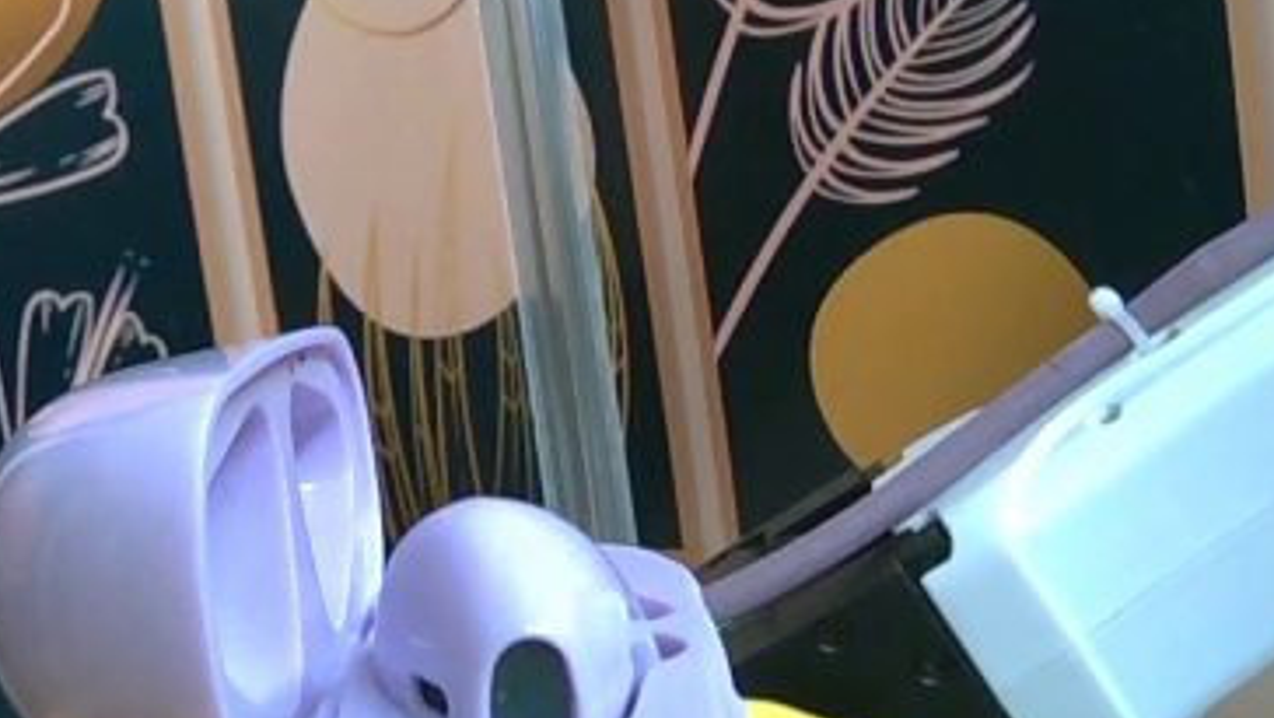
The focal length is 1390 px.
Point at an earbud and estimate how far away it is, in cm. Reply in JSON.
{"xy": [509, 632], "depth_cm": 6.2}
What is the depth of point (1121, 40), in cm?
70.1
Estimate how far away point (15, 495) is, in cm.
6.6
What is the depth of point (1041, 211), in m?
0.739
